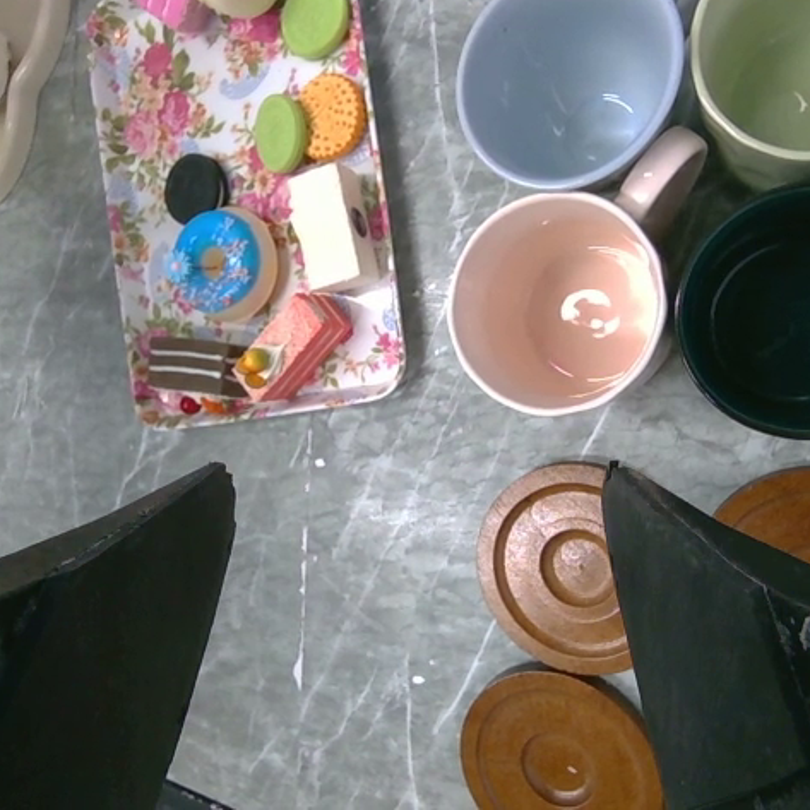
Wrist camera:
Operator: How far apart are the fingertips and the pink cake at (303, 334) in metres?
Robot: 0.242
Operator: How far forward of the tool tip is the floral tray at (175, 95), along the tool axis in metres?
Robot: 0.358
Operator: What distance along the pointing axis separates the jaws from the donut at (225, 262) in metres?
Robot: 0.231
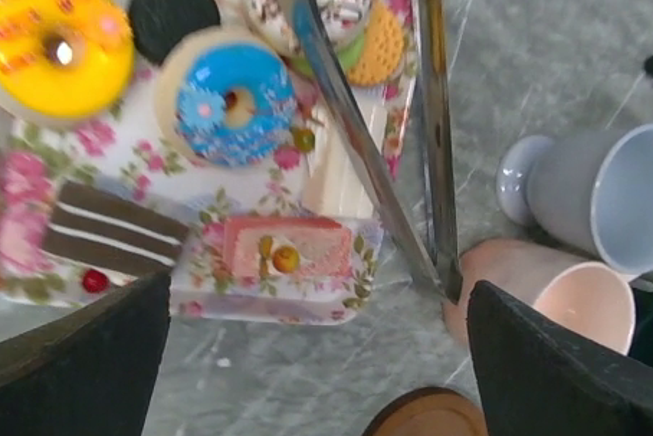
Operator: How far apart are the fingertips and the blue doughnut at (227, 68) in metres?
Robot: 0.153
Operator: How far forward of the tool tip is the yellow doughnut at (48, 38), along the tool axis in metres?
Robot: 0.130
